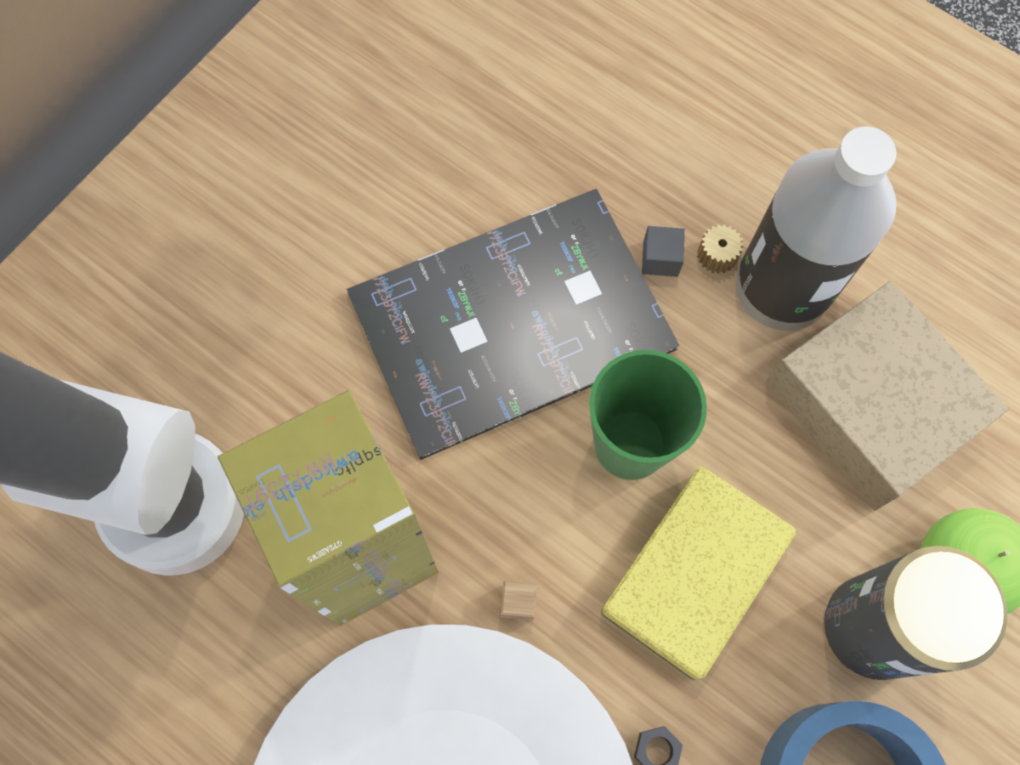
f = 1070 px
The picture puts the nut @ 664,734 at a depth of 25.7 inches.
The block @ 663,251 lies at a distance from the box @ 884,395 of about 6.9 inches.
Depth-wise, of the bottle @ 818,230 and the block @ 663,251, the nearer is the bottle.
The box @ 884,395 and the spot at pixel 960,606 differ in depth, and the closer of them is the spot at pixel 960,606.
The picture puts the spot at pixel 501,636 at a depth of 26.3 inches.
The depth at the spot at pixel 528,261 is 29.7 inches.
